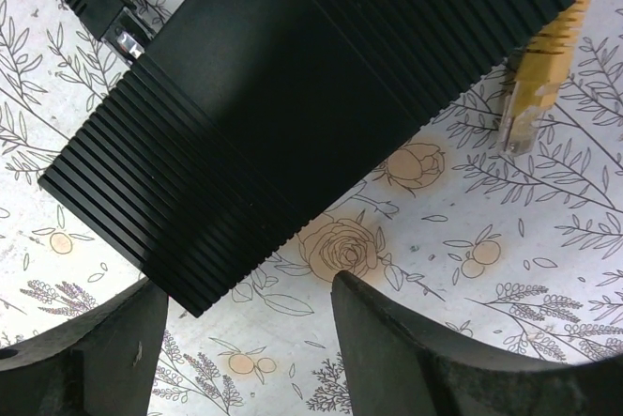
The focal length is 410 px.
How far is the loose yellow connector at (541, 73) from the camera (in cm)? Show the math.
Real size: about 1.3 cm
Edge pixels: (518, 64), (563, 82)
Size in the image = sqrt((563 - 518)^2 + (82 - 64)^2) = 48 px
Distance from the camera = focal length * real size / size in the image = 410 * 1.3 / 48 = 11.1 cm
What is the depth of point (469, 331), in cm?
16.2
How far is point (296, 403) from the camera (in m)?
0.183
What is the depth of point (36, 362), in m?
0.066
